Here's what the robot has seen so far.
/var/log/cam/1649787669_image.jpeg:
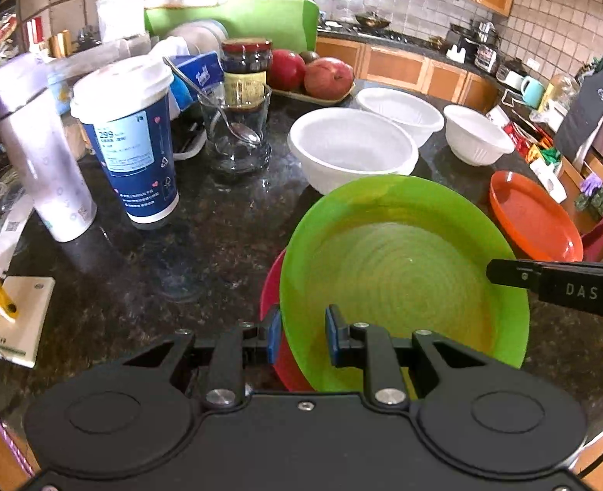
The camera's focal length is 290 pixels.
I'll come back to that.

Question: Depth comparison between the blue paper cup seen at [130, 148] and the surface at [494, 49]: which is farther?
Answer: the surface at [494, 49]

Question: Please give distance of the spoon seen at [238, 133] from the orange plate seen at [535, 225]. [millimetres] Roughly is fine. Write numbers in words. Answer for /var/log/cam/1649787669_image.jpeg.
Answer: four hundred thirty-six millimetres

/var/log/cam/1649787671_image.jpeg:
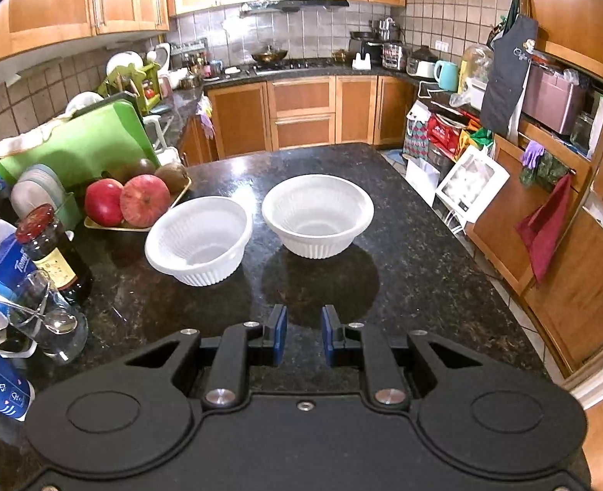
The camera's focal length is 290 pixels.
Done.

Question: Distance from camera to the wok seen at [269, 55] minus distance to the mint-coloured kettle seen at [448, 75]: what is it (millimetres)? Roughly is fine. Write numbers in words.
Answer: five hundred twenty-nine millimetres

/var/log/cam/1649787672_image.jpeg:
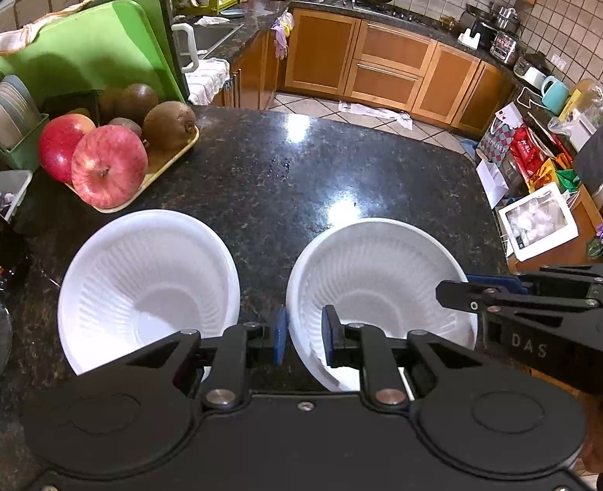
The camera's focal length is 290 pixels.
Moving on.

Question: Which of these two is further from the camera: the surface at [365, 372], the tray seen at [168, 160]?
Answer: the tray seen at [168, 160]

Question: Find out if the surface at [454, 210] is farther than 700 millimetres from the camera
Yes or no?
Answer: no

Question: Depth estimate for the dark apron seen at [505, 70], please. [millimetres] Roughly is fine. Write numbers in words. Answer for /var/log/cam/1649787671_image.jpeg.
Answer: nine hundred thirty-five millimetres

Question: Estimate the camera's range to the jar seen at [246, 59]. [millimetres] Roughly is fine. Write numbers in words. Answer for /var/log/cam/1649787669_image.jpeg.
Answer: three hundred ten millimetres

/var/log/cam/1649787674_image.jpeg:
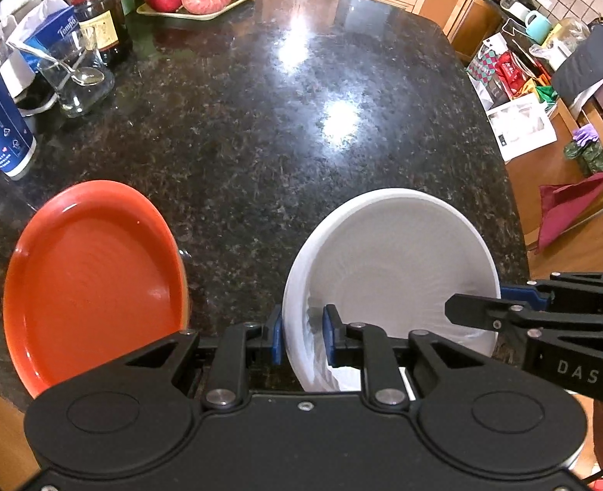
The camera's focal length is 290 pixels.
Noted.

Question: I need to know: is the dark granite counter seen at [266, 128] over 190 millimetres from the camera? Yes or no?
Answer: yes

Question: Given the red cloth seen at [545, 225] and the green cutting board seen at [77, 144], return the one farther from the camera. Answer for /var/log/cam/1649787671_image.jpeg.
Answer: the red cloth

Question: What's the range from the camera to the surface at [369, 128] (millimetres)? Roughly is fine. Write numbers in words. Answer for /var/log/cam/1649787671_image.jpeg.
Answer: two thousand five hundred ninety-four millimetres

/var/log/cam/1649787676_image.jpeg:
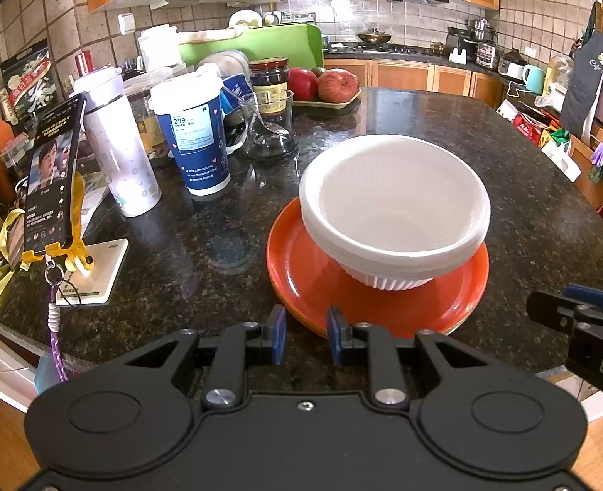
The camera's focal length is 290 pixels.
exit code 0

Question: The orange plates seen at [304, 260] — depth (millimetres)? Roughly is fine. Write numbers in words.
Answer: two hundred fifty millimetres

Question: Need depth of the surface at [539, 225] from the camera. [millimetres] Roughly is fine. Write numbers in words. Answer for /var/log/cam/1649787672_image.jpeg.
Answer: one thousand three millimetres

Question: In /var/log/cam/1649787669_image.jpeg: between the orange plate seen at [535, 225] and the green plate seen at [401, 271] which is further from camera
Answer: the orange plate

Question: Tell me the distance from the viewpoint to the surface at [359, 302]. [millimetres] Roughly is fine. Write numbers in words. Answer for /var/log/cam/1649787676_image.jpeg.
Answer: two hundred eighteen millimetres

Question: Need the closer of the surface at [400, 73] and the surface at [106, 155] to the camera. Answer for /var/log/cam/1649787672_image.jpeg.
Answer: the surface at [106, 155]

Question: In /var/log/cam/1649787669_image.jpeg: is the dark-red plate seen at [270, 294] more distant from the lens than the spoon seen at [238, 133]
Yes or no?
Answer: no

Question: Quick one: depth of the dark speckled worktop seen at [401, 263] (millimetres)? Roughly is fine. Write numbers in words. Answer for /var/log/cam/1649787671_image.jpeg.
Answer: three hundred forty-four millimetres

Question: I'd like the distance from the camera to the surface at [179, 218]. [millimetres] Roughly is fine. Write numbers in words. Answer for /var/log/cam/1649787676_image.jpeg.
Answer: three hundred twenty-eight millimetres

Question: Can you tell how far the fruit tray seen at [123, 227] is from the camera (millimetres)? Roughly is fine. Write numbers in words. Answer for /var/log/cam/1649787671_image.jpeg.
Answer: four hundred millimetres

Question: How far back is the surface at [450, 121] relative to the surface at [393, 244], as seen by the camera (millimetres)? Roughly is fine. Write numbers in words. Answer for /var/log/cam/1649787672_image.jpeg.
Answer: one thousand nine hundred seventy-one millimetres

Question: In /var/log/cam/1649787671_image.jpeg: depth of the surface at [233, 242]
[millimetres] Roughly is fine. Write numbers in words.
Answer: three hundred fifty-seven millimetres

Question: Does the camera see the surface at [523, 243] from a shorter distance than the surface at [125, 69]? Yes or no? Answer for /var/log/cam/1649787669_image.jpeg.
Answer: no

